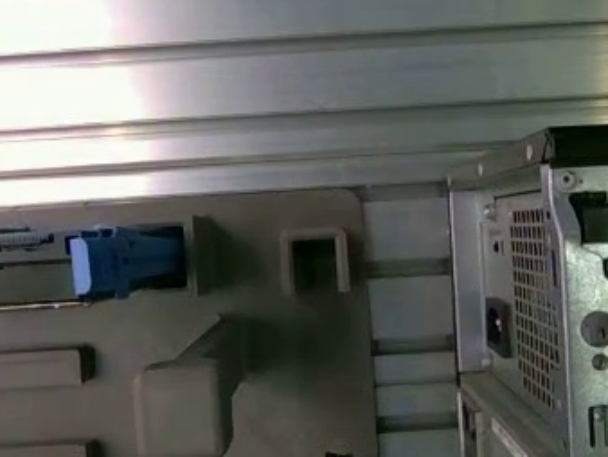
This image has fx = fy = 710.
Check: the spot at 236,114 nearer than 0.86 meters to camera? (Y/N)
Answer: Y
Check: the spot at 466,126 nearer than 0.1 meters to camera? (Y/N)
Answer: N
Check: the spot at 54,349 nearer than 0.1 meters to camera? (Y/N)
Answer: N
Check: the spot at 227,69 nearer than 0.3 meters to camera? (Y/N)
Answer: N
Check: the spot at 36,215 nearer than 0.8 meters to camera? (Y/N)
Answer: Y
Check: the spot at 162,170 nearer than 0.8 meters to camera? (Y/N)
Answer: Y
